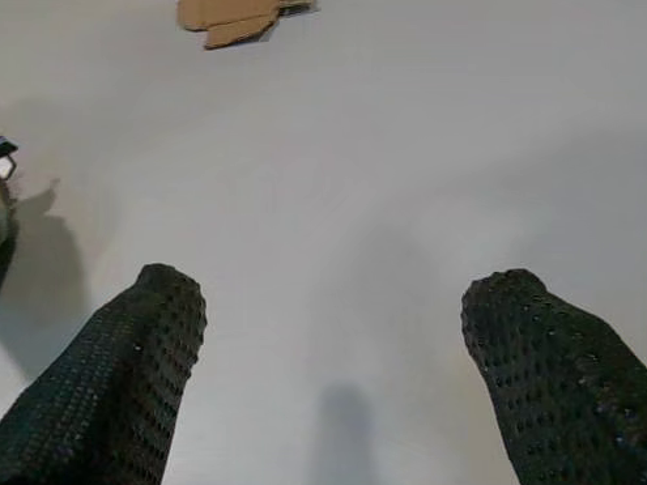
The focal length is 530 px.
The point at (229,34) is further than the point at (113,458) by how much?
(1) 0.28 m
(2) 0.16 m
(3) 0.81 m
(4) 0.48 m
1
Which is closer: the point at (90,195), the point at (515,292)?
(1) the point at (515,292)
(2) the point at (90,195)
1
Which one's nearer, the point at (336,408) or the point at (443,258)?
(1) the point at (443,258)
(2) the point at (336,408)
2
